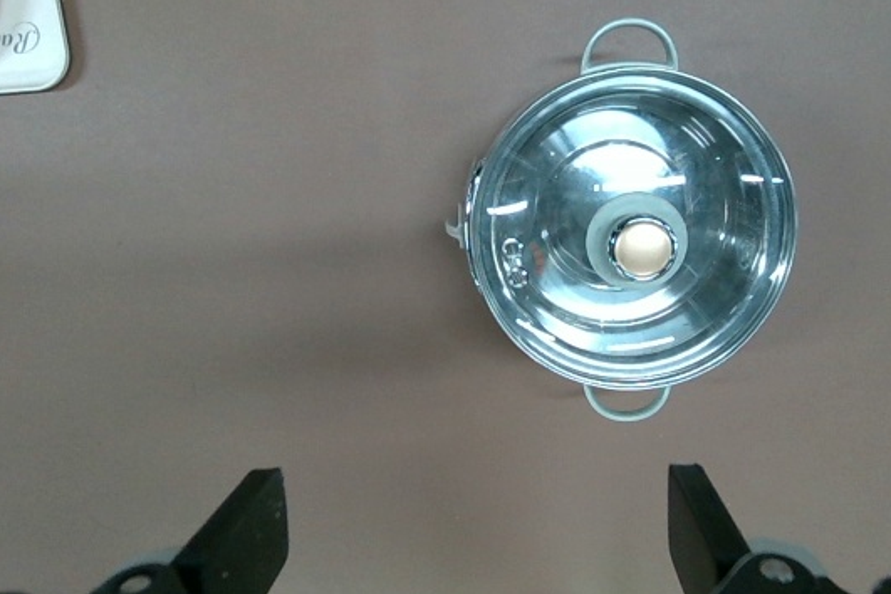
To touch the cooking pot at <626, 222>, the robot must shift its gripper 84 millimeters right, 40 millimeters up and 275 millimeters forward.
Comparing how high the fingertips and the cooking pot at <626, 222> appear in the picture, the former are lower.
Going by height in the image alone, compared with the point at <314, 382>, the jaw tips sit lower.
